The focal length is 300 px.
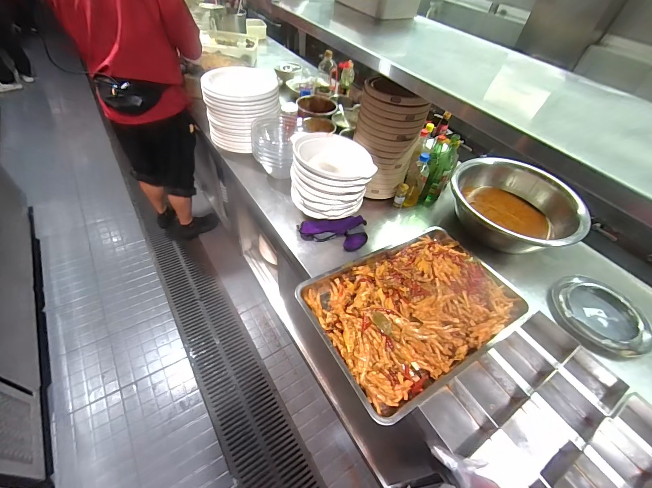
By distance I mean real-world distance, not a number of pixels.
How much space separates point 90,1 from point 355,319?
1.591 metres

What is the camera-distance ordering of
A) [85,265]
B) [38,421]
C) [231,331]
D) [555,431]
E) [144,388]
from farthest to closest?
[85,265] > [231,331] > [144,388] > [38,421] > [555,431]

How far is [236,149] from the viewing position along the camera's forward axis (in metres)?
1.336

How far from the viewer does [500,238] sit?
106.6 centimetres

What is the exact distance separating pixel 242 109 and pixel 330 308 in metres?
0.932

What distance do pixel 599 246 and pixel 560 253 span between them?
1373 millimetres

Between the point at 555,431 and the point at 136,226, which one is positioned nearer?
the point at 555,431

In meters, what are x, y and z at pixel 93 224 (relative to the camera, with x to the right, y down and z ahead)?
(-1.637, -0.138, 2.103)

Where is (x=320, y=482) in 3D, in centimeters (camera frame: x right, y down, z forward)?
(-2.5, 98.8, 122.7)

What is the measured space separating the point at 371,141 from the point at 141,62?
108.9 centimetres

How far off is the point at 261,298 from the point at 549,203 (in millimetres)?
1527

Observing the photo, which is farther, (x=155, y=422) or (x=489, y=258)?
(x=155, y=422)

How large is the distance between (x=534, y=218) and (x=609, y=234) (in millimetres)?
1163

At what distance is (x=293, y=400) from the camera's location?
4.642ft

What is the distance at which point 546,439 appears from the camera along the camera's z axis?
0.685 m

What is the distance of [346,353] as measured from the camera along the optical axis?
72.5 centimetres

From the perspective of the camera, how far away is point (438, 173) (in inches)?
48.43

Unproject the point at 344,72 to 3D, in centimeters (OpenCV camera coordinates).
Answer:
(10.5, -98.7, 173.4)

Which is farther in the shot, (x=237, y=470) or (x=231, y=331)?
(x=231, y=331)

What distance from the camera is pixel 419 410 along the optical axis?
661 mm

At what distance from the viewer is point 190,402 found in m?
1.379

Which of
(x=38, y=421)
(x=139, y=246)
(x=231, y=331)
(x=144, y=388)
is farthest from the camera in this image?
(x=139, y=246)

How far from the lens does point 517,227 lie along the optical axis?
124.6cm
